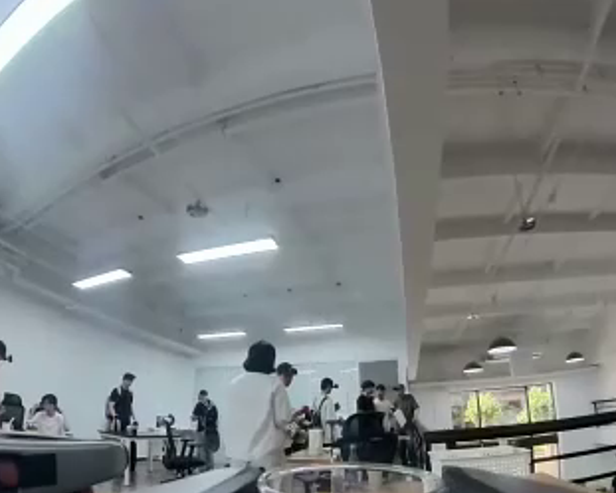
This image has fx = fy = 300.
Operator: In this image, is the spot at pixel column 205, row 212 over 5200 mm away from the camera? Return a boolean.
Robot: False
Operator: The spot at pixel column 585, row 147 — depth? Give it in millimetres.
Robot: 2521
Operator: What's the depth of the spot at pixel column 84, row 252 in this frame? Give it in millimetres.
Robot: 4833
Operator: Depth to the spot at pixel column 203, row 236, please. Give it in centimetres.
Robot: 456.5
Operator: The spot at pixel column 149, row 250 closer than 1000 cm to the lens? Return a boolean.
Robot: True
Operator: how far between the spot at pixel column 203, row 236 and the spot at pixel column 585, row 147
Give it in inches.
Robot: 197.6
